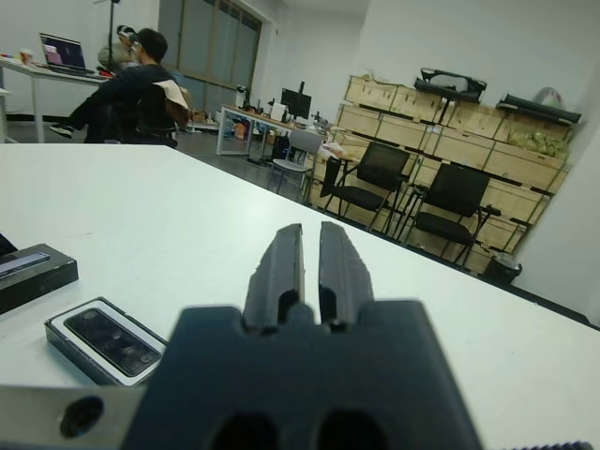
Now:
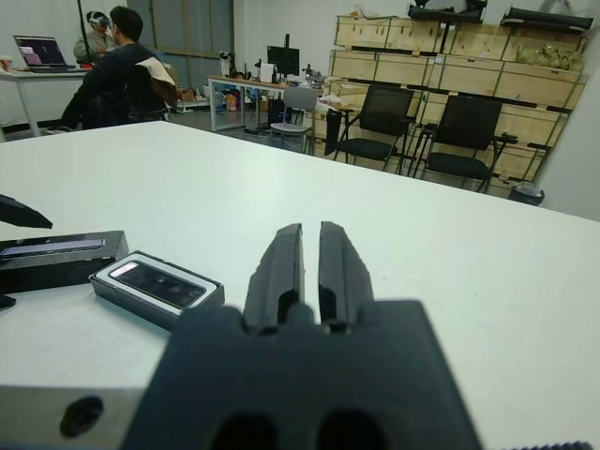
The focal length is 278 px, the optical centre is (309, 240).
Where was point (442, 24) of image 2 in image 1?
[444, 99]
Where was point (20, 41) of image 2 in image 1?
[45, 39]
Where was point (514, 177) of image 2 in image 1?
[494, 247]
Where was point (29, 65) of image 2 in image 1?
[49, 62]
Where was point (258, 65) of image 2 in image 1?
[271, 103]
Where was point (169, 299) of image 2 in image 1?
[119, 362]
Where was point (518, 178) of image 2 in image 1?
[499, 249]
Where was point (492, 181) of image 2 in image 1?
[474, 247]
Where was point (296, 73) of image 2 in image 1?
[305, 117]
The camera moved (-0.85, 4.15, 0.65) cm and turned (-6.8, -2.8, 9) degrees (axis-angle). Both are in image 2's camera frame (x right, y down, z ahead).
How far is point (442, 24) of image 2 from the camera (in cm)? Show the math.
Match in image 1: (444, 99)
Lens distortion: small
Corrected for the turn = (444, 99) rotated by (6.8, 2.8, -9) degrees = (443, 27)
Shift in y = 27 - 24 = 3 px, too small to triangulate
Depth ~ 230.1 cm
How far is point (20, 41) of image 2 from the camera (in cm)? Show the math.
Match in image 1: (45, 39)
Lens distortion: too large to triangulate
Depth ~ 181.5 cm
